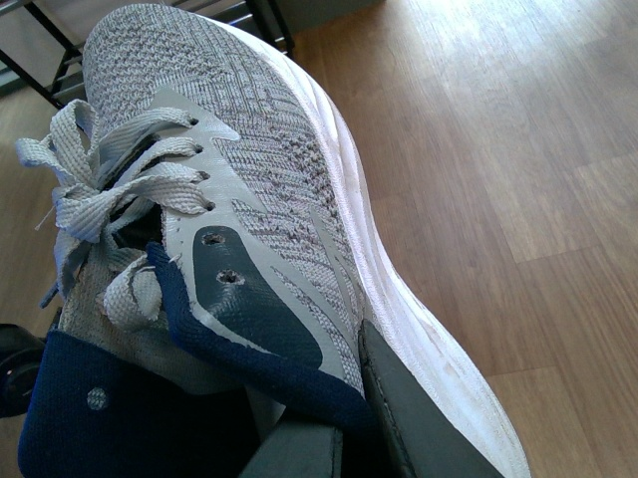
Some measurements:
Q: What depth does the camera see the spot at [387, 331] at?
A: 11.9 centimeters
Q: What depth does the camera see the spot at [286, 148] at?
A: 11.9 centimeters
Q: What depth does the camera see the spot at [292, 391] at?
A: 6.3 centimeters
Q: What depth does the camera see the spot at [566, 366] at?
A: 50.2 centimeters
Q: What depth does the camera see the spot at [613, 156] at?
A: 60.6 centimeters
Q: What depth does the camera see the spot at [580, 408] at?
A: 47.7 centimeters
